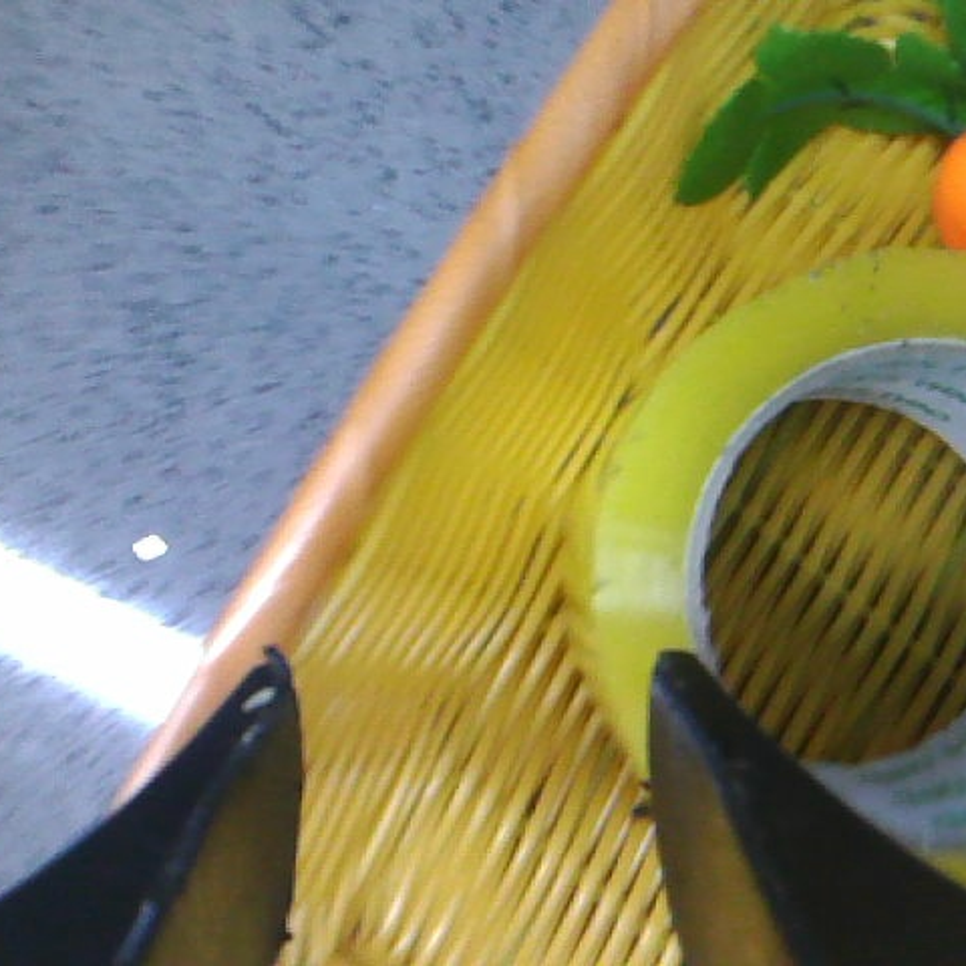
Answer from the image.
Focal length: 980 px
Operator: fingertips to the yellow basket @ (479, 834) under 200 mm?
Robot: yes
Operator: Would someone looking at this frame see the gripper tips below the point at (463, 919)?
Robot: no
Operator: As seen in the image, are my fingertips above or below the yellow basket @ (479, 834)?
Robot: above
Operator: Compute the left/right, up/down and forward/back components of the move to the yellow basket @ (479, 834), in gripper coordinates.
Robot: right 4 mm, down 70 mm, forward 62 mm
